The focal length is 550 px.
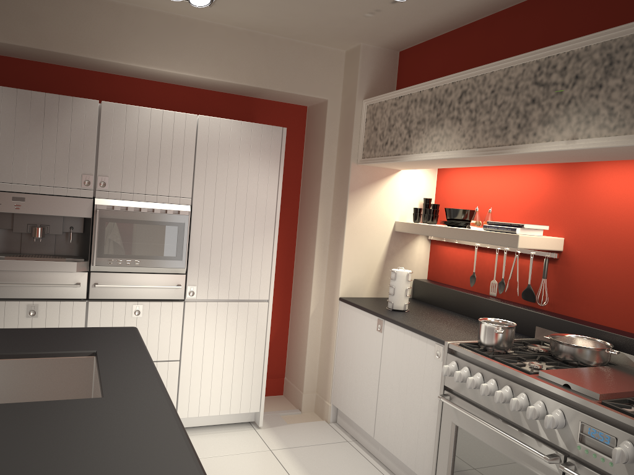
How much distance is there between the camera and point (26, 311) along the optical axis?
3.42 metres

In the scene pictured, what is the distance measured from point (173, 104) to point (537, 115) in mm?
2846

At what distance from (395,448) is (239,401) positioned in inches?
47.2

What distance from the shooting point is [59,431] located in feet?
5.01

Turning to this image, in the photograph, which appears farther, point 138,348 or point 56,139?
point 56,139

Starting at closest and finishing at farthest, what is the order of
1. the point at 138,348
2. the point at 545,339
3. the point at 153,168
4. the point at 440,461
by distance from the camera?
1. the point at 138,348
2. the point at 440,461
3. the point at 545,339
4. the point at 153,168

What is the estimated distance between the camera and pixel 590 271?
3239mm

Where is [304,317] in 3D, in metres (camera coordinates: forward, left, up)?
(4.66, 0.10, -0.71)

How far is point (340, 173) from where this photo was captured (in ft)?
14.6

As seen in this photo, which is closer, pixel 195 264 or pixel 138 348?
pixel 138 348

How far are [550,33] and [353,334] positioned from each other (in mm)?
2390

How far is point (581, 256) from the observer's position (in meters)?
3.30

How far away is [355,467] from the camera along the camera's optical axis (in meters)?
3.66

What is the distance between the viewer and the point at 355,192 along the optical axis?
4340 mm

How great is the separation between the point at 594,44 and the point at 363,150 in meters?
2.05

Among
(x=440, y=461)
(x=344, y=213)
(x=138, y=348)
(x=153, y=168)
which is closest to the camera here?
(x=138, y=348)

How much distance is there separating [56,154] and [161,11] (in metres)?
1.29

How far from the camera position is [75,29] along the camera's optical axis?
3677 millimetres

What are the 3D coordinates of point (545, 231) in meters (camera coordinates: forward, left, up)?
(3.56, -1.48, 0.02)

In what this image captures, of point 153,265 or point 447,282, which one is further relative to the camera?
point 447,282

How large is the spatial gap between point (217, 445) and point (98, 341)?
1.72 m

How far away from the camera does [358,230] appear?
4.38m

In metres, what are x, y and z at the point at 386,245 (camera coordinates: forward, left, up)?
(4.49, -0.57, -0.09)
